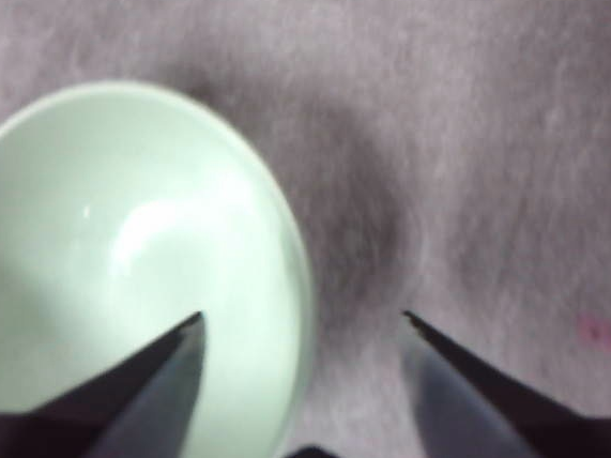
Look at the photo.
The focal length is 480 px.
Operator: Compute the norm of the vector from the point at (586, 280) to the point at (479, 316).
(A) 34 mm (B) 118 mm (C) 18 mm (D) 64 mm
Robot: A
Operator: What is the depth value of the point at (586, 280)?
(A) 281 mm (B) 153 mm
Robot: B
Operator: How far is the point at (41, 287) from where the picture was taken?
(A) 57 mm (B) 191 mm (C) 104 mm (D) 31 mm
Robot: B
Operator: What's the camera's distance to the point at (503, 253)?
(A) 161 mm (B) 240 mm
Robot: A
